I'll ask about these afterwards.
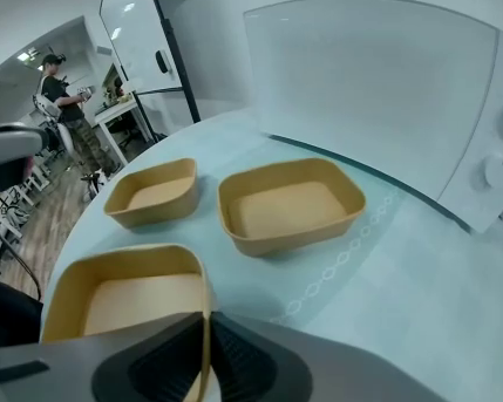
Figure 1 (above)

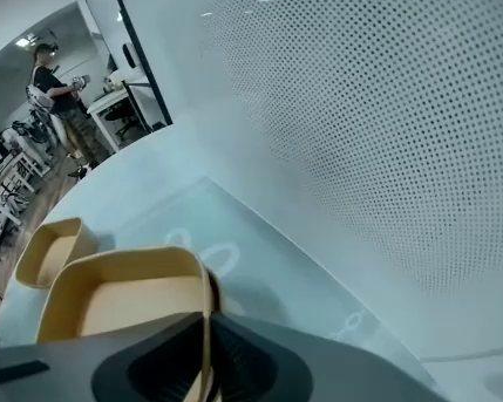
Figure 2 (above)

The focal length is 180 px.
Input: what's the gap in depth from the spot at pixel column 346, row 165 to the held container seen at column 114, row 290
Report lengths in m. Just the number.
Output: 0.04
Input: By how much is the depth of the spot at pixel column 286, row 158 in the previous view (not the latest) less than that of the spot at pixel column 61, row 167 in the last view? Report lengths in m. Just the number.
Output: 2.04
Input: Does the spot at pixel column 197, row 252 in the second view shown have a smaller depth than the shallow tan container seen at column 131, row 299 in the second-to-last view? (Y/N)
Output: N
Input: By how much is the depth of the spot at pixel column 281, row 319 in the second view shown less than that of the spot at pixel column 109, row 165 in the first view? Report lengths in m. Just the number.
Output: 1.78
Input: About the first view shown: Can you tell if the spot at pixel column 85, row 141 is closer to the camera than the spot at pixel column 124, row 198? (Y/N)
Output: N
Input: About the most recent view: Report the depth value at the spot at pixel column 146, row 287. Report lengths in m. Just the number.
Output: 0.12
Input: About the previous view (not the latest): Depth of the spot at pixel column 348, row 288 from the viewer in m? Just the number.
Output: 0.17
